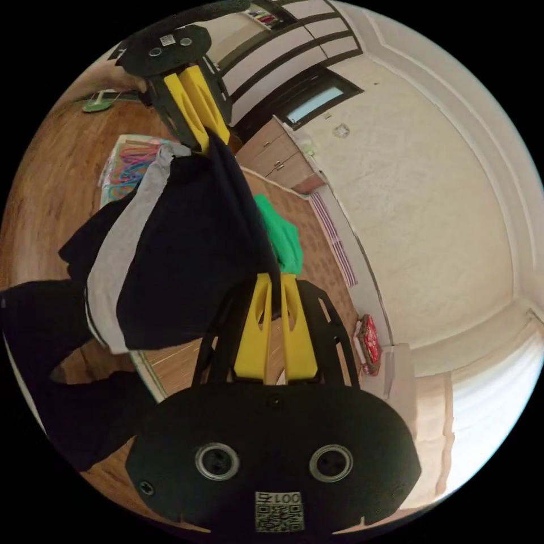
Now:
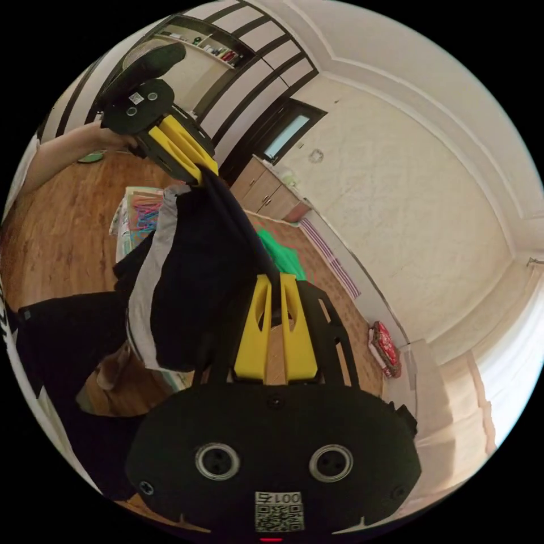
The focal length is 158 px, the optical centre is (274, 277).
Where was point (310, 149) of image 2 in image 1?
[337, 122]
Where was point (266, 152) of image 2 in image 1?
[289, 116]
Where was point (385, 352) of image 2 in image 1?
[368, 349]
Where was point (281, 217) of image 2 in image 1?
[291, 186]
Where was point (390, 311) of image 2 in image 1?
[382, 308]
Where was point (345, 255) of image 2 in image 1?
[350, 239]
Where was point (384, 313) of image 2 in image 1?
[376, 308]
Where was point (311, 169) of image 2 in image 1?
[334, 142]
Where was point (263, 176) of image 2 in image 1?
[280, 139]
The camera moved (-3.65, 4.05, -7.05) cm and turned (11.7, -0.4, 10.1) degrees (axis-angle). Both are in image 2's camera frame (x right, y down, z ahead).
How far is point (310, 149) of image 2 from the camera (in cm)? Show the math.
Match in image 1: (337, 122)
Lens distortion: too large to triangulate
Depth ≈ 190.0 cm
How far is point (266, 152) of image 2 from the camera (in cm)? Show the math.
Match in image 1: (289, 116)
Lens distortion: too large to triangulate
Depth ≈ 234.0 cm
